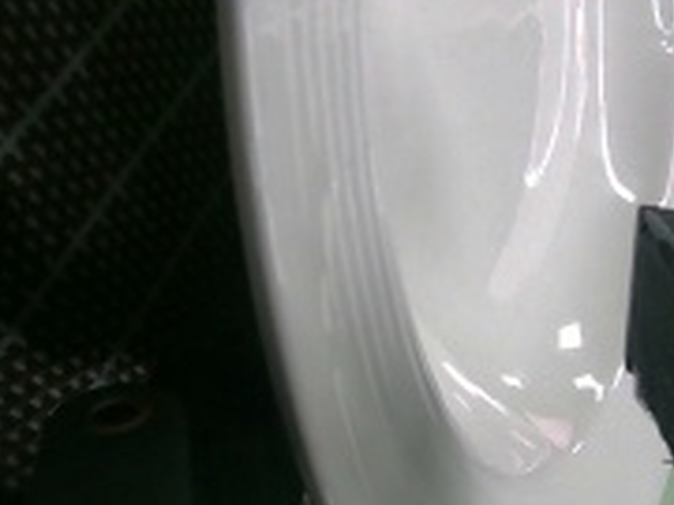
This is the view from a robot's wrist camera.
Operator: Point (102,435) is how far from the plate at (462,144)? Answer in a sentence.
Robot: My estimate is 9.6 cm.
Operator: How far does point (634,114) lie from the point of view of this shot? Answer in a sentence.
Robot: It's about 20.4 cm away.
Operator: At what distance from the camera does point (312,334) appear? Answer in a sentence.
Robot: The depth is 6.3 cm.
